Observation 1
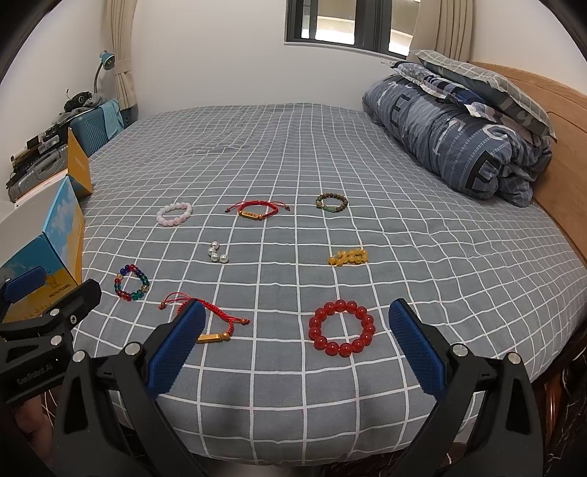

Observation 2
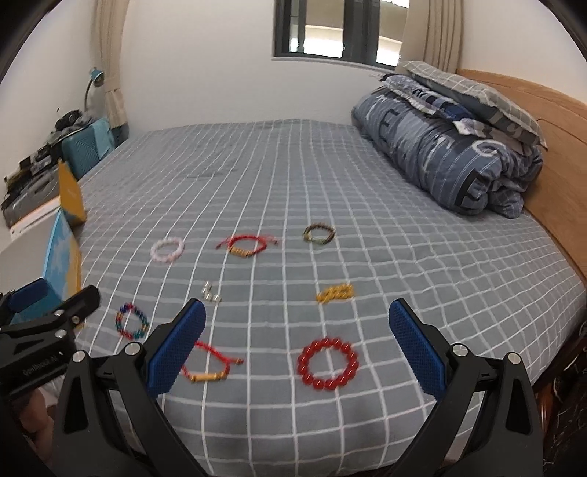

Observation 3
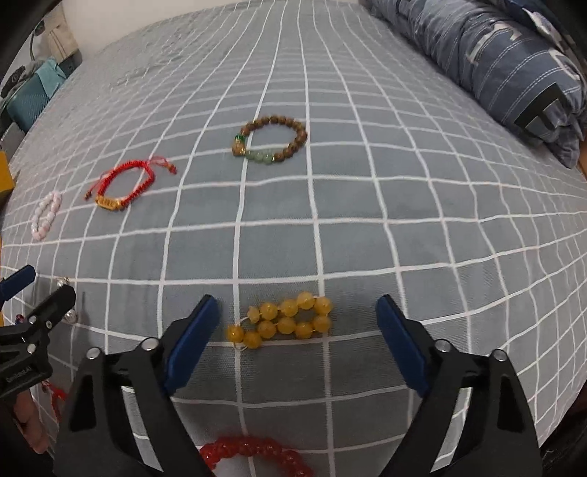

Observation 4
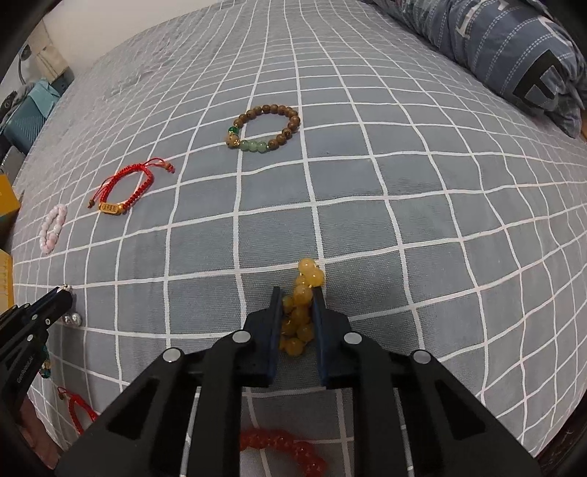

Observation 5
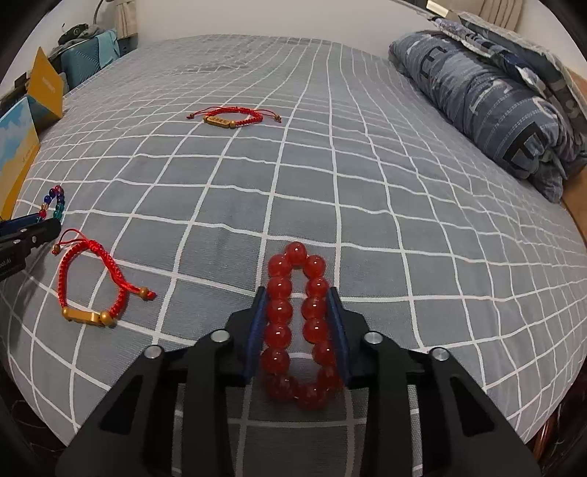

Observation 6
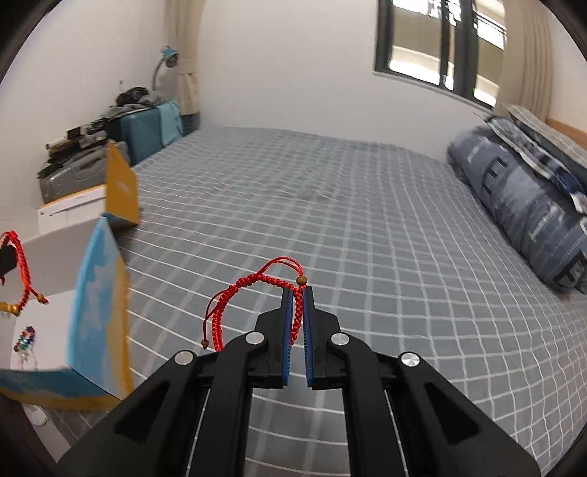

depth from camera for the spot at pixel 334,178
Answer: 74.6 cm.
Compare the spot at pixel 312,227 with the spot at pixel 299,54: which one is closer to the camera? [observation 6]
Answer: The spot at pixel 312,227.
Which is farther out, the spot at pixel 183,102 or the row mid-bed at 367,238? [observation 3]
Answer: The spot at pixel 183,102.
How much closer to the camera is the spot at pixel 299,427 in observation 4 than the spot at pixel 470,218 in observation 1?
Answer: 31.2 cm.
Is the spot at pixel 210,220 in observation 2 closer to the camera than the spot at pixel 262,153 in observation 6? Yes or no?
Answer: Yes.
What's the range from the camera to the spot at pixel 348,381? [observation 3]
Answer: 10.5 cm.
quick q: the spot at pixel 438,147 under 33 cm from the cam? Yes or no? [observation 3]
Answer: Yes.
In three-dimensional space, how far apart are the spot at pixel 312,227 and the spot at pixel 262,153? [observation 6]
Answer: 54.6 cm.
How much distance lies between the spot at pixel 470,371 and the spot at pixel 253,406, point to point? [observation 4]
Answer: 13.1 cm.
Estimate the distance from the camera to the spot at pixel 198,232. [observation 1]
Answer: 33.2 cm.
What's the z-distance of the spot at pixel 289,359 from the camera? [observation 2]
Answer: 24.3 cm.
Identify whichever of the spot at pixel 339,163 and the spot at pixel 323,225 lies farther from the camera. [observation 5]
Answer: The spot at pixel 339,163.
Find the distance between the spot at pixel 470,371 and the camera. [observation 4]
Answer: 9.1 cm.
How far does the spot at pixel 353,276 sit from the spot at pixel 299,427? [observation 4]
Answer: 9.2 cm.
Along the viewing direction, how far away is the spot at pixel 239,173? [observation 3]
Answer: 16.0 cm.
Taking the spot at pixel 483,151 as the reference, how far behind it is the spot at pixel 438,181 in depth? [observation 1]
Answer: 19.9 cm.
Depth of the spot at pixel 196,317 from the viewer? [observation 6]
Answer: 26.2 cm.
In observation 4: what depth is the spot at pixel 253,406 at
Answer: 9.7 cm.
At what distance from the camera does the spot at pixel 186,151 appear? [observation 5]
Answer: 17.6 cm.
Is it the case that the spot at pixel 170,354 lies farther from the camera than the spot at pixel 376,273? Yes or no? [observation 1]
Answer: No.
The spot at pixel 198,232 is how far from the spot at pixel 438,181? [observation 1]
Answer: 67.8 cm.
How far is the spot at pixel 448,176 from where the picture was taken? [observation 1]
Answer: 56.2 cm.
